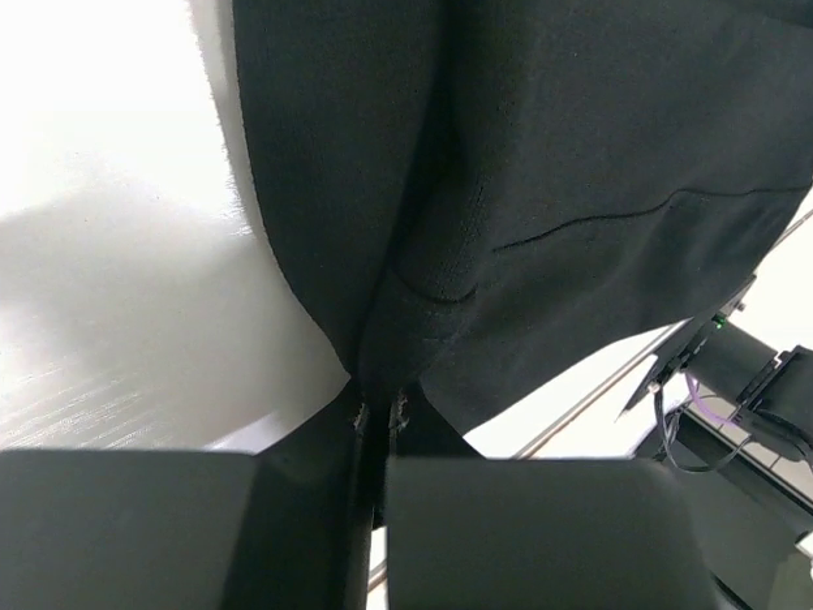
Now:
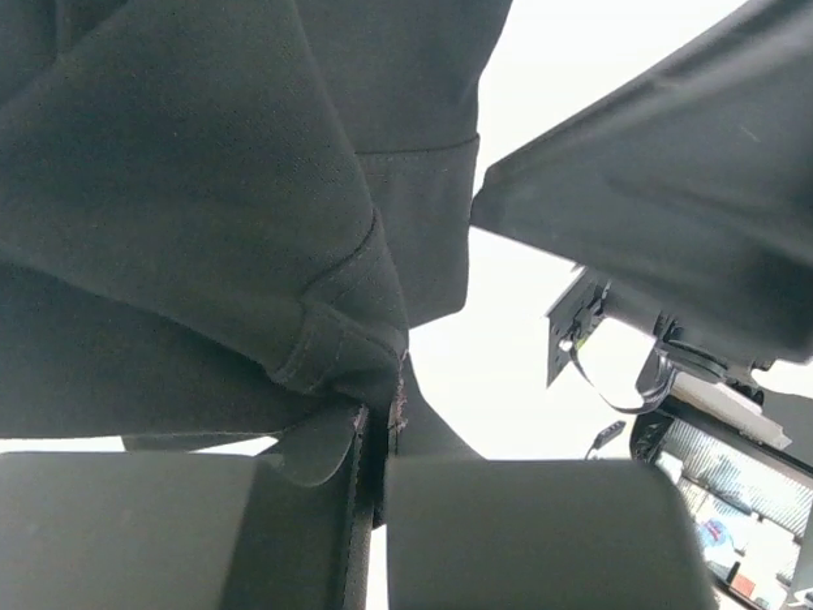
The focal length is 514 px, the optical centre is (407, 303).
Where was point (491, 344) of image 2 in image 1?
[616, 366]
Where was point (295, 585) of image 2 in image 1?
on the gripper
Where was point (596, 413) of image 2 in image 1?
hidden
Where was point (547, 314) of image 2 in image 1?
[654, 351]
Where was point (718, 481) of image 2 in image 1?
hidden
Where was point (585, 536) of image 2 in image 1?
on the gripper
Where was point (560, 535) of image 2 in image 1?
on the gripper
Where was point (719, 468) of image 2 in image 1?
hidden
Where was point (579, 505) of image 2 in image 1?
on the gripper
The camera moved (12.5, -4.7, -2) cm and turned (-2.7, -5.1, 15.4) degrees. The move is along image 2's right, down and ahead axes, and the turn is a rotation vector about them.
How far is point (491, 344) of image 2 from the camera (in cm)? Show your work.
Match in image 1: (616, 366)
Lens distortion: small
With the camera's turn undone = (616, 366) rotated by (2.7, 5.1, -15.4) degrees = (677, 278)
Parallax in x = 677 - 491 = 186 px
Pixels from centre = 677 - 407 = 270 px
Depth = (focal length × move right - pixels from centre × move ahead) / parallax = (514 × 12.5 - 270 × (-2)) / 186 = (6425 - (-540)) / 186 = 6965 / 186 = 37.4 cm
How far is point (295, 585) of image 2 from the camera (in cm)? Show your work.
Match in image 1: it moves with the camera, so can't triangulate
Estimated depth ≈ 4.8 cm
